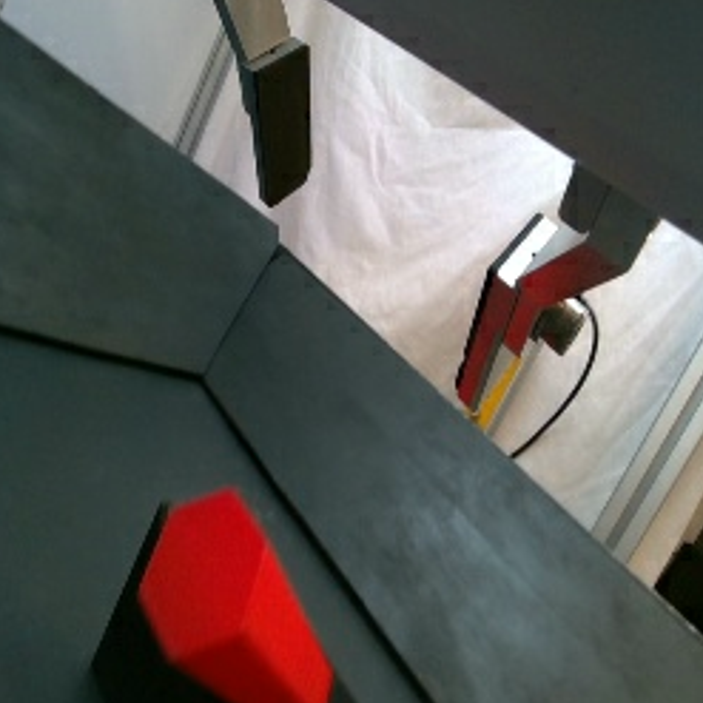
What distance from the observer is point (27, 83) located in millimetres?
394

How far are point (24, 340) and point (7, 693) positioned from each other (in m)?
0.261

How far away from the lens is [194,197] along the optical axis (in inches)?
21.70

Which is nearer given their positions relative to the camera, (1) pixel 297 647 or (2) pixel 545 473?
(1) pixel 297 647

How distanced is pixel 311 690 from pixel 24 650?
13.4 centimetres

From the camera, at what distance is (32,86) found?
0.398 m

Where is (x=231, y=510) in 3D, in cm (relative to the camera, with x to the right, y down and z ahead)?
(-3.9, 3.9, 14.5)

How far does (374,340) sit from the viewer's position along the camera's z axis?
56.6cm

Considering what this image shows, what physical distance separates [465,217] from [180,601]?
24.02 inches

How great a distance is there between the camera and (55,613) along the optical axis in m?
0.220

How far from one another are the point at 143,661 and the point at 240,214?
1.621ft

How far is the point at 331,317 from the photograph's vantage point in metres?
0.589

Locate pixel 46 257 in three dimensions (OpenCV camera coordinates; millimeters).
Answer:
(-273, -63, 390)

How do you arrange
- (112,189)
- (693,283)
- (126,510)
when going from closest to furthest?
(126,510)
(112,189)
(693,283)

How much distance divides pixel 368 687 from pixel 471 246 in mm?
467

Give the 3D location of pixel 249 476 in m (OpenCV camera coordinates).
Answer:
(-0.104, 0.096, 0.449)

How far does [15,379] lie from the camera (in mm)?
331

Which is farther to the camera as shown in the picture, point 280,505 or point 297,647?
point 280,505

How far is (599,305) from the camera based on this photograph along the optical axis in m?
0.555

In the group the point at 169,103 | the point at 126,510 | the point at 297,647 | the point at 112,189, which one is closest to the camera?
the point at 297,647

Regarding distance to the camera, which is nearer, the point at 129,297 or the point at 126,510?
the point at 126,510

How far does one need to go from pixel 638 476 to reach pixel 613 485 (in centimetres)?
4.9

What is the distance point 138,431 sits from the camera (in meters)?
0.383
